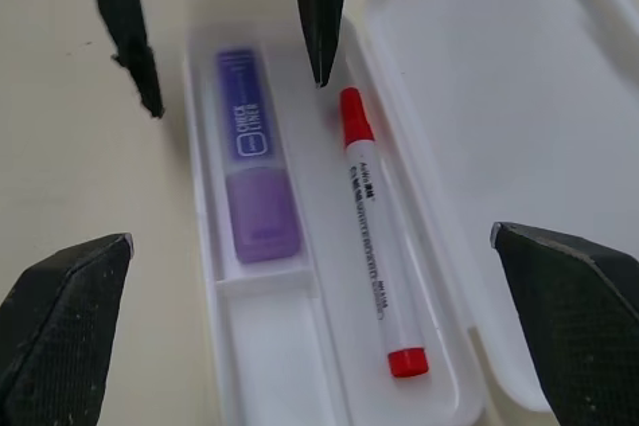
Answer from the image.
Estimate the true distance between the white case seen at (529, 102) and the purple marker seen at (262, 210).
10.2 centimeters
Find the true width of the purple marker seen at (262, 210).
2.3 centimeters
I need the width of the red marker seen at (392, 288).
1.3 centimeters
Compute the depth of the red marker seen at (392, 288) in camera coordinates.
20.1 centimeters
